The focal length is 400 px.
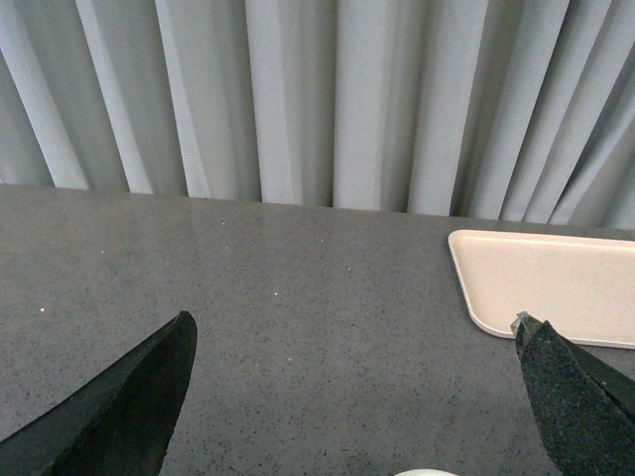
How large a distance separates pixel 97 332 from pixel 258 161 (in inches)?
14.61

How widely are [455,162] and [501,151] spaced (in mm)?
67

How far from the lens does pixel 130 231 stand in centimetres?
62.9

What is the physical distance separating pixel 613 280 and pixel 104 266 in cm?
68.2

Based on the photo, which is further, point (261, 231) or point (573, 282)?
point (261, 231)

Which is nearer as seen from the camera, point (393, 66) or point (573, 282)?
point (573, 282)

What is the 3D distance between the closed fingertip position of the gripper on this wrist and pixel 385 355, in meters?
0.321

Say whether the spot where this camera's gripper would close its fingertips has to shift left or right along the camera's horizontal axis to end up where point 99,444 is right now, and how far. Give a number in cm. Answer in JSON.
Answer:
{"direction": "left", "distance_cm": 4.4}

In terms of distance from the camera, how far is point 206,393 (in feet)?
1.184

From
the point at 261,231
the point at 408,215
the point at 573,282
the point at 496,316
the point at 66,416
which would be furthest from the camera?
the point at 408,215

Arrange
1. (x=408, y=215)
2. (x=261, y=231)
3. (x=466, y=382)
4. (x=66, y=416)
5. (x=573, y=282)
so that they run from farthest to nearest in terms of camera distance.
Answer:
(x=408, y=215)
(x=261, y=231)
(x=573, y=282)
(x=466, y=382)
(x=66, y=416)

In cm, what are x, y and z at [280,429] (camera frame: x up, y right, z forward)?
(-15.6, -3.1, 33.0)

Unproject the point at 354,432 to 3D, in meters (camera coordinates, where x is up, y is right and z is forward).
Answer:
(-0.158, 0.032, 0.328)

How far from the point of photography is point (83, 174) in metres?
0.745

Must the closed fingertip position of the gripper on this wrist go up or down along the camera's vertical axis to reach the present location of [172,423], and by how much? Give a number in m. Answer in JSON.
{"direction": "down", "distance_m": 0.019}

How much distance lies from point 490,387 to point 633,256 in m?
0.367

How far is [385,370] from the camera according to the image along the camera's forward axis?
0.386 m

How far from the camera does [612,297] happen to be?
48.1cm

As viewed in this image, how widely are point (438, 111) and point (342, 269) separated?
0.901ft

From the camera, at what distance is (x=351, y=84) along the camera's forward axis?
579mm

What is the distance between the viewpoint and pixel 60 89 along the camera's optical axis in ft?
2.130

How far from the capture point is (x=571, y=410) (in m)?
0.079

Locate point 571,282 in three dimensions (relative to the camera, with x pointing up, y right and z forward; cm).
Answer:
(-5.0, 33.1, 51.2)

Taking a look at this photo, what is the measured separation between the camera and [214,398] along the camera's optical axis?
0.357m

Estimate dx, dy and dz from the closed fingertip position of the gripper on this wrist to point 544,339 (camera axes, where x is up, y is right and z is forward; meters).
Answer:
(0.000, 0.042, -0.014)

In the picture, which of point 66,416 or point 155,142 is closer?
point 66,416

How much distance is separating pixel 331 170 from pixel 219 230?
0.218m
